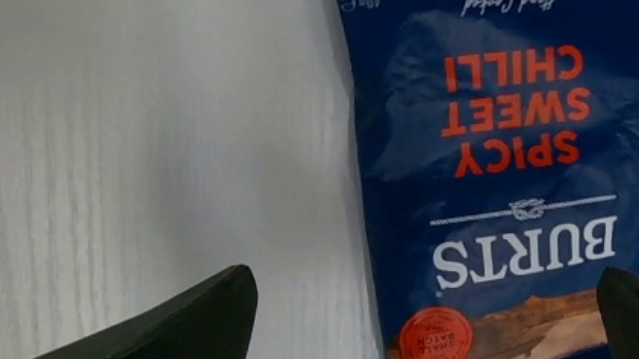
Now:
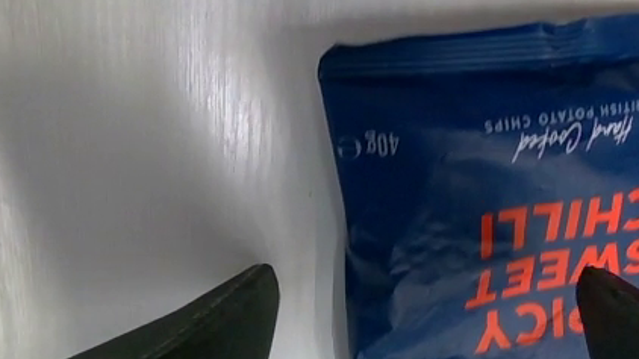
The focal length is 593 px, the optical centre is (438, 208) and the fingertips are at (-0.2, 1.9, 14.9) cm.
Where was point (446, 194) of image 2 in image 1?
[416, 38]
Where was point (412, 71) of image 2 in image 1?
out of view
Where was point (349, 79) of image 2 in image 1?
out of view
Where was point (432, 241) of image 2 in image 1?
[409, 72]
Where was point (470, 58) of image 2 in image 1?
out of view
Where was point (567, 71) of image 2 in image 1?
out of view
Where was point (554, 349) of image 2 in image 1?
[518, 178]
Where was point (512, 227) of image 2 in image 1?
[470, 70]
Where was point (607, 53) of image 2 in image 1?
out of view
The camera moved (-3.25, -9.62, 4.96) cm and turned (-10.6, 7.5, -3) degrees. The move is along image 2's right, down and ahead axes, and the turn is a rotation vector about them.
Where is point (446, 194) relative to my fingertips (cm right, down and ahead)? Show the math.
In image 1: (416, 38)
Lens distortion: small
Corrected for the turn = (416, 38) rotated by (10.6, -7.5, 3) degrees = (345, -95)
Disparity in y = -95 - 194 = -289 px
Pixels from centre = -95 - 208 = -303 px
Depth = (focal length · move down - pixels from centre · move ahead) / disparity = (593 · (-9.62) - (-303) · 4.96) / (-289) = (-5704.66 - (-1502.88)) / (-289) = -4201.78 / (-289) = 14.5 cm
Right of the camera = (x - centre x) · depth / focal length = (446 - 438) · 14.5 / 593 = 0.2 cm
Down from the camera = (y - centre y) · depth / focal length = (194 - 208) · 14.5 / 593 = -0.3 cm
Offset = (right, down, depth) - fingertips = (0.2, -0.3, 14.5) - (-0.2, 1.9, 14.9) = (0.4, -2.2, -0.4) cm
Would the fingertips close on that exact spot? maybe
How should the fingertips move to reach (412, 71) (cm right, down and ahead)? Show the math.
In image 1: out of view, so can't triangulate
Estimated depth ≈ 13.3 cm
Right of the camera = (x - centre x) · depth / focal length = (412 - 438) · 13.3 / 593 = -0.6 cm
Down from the camera = (y - centre y) · depth / focal length = (71 - 208) · 13.3 / 593 = -3.1 cm
Offset = (right, down, depth) - fingertips = (-0.6, -3.1, 13.3) - (-0.2, 1.9, 14.9) = (-0.4, -5.0, -1.6) cm
Would the fingertips close on that exact spot? no
